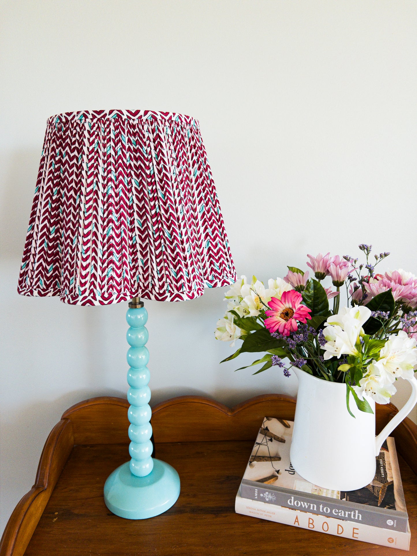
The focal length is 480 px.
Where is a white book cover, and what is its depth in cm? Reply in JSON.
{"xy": [323, 524], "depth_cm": 71.8}
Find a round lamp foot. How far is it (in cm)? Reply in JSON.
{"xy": [142, 491], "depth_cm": 76.5}
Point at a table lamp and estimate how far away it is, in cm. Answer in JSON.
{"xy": [126, 249], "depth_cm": 62.6}
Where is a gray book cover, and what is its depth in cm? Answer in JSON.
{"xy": [316, 499], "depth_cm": 71.6}
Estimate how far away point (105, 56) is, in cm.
85.4
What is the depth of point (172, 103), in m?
0.87
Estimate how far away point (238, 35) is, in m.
0.84
